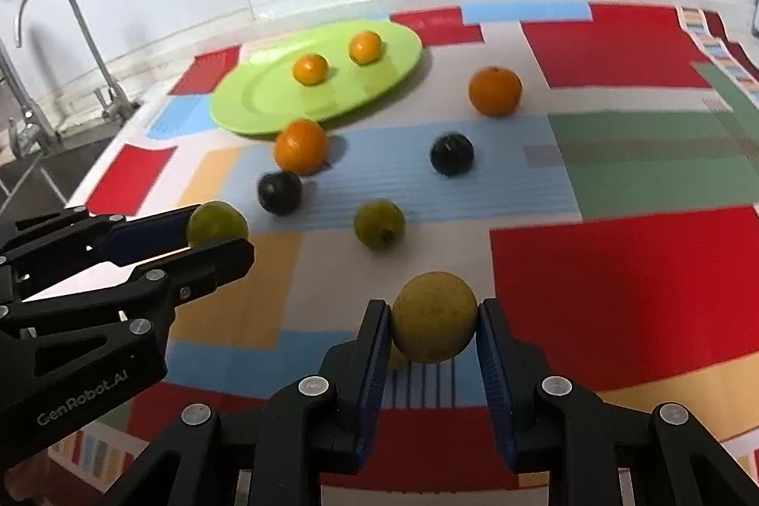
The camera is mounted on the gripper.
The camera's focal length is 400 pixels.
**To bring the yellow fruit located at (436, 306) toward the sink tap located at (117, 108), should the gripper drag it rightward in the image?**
no

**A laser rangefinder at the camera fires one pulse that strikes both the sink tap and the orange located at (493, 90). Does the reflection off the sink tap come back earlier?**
no

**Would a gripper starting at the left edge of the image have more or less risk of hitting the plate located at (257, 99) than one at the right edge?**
more

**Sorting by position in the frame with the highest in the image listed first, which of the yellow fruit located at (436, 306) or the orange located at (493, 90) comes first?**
the orange

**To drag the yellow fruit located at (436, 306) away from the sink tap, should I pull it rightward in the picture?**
yes

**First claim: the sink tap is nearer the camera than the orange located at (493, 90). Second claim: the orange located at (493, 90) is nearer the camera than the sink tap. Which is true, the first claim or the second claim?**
the second claim

